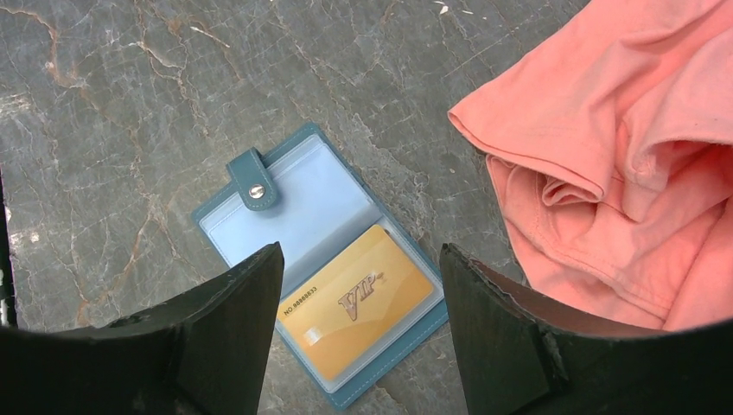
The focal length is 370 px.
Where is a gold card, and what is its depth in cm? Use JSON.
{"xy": [370, 285], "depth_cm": 23.2}
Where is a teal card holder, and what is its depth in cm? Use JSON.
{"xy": [296, 201], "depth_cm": 23.9}
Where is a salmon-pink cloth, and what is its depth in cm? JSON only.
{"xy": [599, 124], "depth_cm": 21.7}
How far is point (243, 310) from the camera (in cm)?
9.9
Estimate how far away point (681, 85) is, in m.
0.201
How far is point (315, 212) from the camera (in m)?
0.238
